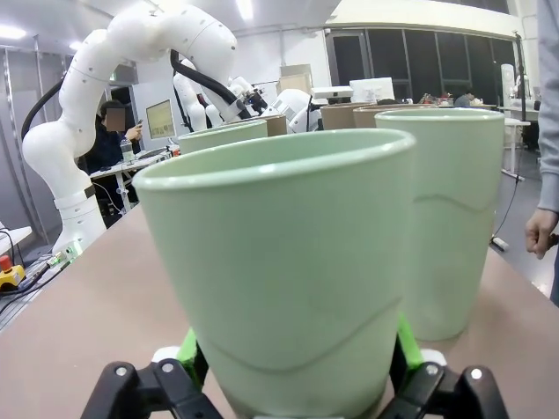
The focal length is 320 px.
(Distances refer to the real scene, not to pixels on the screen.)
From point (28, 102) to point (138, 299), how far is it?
14.506 ft

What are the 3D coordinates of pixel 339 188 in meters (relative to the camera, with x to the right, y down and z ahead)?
(0.011, -0.004, 0.055)

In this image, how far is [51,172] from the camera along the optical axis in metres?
0.618

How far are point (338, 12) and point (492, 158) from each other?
6.024m

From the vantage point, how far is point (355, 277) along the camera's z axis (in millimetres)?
64

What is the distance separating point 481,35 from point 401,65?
6.609ft

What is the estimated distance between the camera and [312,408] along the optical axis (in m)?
0.079

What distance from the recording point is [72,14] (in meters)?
2.854

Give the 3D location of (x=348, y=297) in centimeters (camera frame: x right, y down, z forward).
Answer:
(1.5, 1.9, 6.5)

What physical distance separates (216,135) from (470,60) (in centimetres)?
673.7

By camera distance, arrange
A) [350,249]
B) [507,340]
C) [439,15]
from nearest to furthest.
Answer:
[350,249] < [507,340] < [439,15]

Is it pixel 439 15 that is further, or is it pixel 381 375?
pixel 439 15

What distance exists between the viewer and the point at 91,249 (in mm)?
500

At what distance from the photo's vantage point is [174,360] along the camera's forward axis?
8.9 cm

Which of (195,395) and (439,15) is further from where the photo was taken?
(439,15)

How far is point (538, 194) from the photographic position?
2671 millimetres

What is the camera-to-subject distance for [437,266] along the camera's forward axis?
0.181 meters

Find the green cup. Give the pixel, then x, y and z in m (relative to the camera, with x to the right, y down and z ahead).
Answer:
(288,253), at (0.002, 0.008, 0.059)
